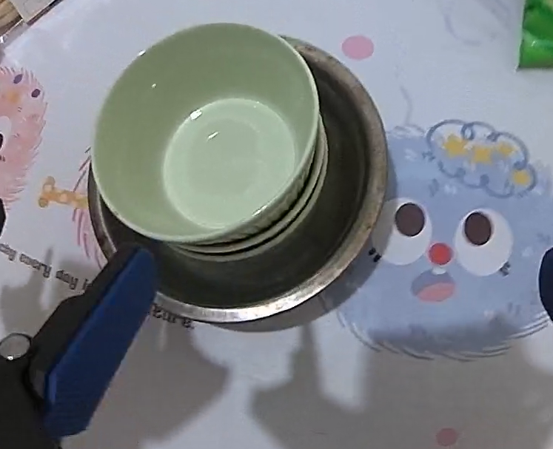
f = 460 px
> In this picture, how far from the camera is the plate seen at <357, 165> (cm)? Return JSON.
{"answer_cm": 25.8}
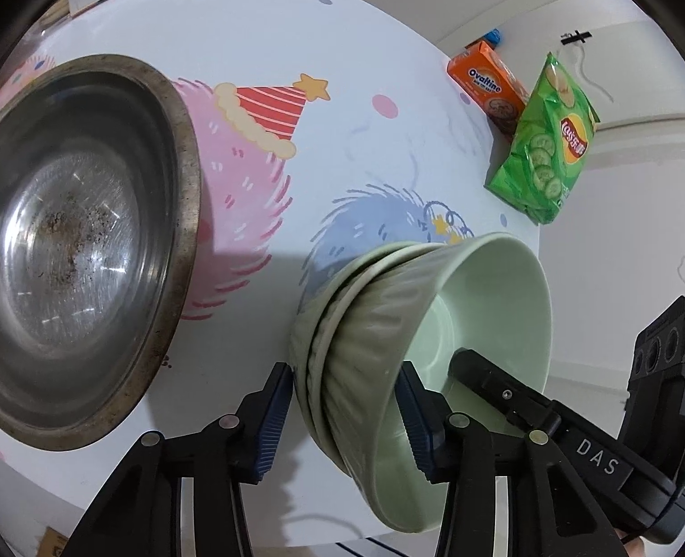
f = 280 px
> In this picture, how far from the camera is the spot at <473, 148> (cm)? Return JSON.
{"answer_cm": 24.4}
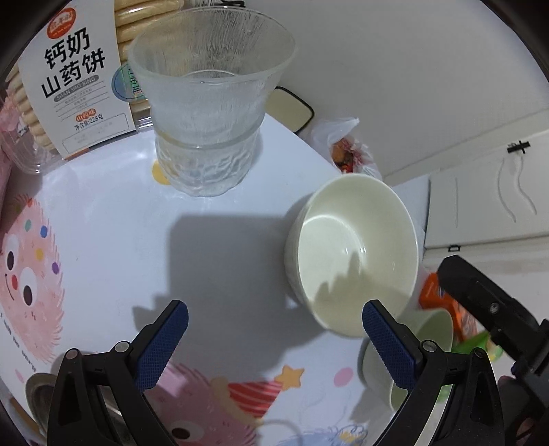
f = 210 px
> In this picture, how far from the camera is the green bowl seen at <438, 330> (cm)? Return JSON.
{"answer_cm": 17.4}
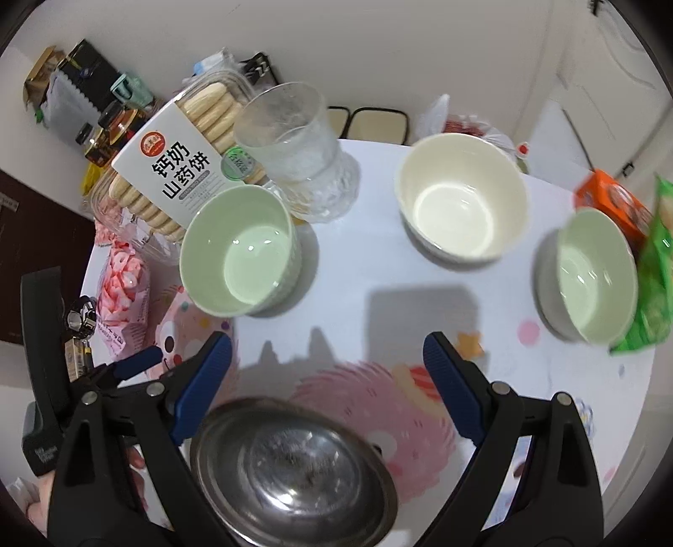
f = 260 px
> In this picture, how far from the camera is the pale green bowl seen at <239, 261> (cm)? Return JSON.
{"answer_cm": 26.7}
